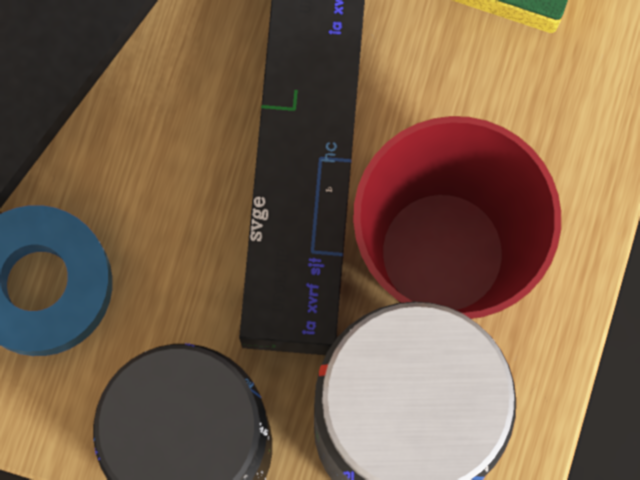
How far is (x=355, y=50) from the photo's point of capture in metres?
0.794

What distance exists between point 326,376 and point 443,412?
0.047 m

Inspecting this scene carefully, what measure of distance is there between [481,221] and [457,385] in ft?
0.589

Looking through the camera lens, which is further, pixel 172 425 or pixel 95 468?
pixel 95 468

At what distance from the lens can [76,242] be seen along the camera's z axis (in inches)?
31.32

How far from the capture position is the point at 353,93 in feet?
2.591

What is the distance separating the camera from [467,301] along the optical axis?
0.806m

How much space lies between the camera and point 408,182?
0.787 m

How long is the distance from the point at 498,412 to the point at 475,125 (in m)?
0.146

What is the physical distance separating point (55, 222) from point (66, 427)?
0.098 meters

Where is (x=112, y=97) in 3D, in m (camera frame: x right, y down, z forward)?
(-0.102, -0.070, 0.829)

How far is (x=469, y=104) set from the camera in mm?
829

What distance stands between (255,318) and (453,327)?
0.467 feet

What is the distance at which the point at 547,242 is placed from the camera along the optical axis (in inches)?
28.81

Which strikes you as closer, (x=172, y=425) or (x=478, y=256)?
(x=172, y=425)

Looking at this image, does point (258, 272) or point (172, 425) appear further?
point (258, 272)

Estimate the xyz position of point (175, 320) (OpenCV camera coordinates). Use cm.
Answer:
(-7.0, 3.9, 80.8)

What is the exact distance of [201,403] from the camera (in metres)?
0.675

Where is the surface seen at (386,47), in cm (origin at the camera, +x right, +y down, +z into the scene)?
(3.3, -9.6, 83.4)

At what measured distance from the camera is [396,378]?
64.9cm

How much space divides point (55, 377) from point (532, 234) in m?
0.237
